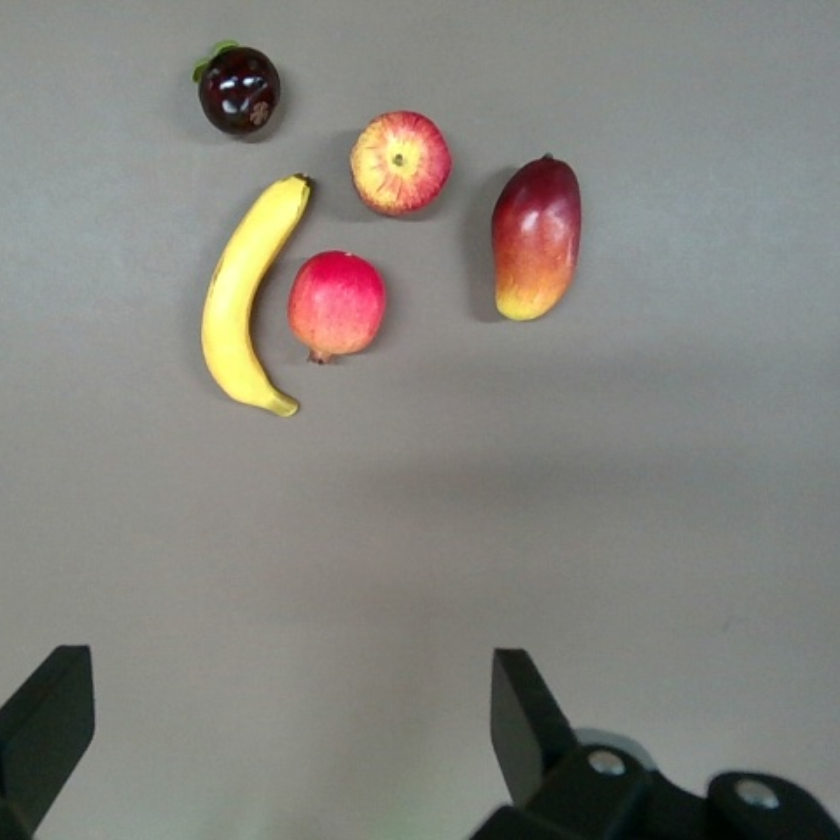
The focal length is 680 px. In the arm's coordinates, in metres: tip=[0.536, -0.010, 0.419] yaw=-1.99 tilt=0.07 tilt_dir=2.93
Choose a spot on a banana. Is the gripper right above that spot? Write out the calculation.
Banana: pixel (245, 294)
Going straight down, the gripper lands at: (315, 422)
Error right in the picture: about -0.052 m
Error up in the picture: about 0.108 m
Picture right, in the arm's axes = (cos(yaw), sin(yaw)) = (cos(-1.99), sin(-1.99)) = (-0.407, -0.913)
Picture up, in the arm's axes = (-sin(yaw), cos(yaw)) = (0.913, -0.407)
Move = error right * picture right + error up * picture up = -0.052 * (-0.407, -0.913) + 0.108 * (0.913, -0.407) = (0.120, 0.004) m
New position = tip + move = (0.536, -0.010) + (0.120, 0.004) = (0.656, -0.006) m
Length of the move = sqrt(0.120^2 + 0.004^2) = 0.120 m
Lined up (within 0.02 m)? 0.120 >= 0.02, so no
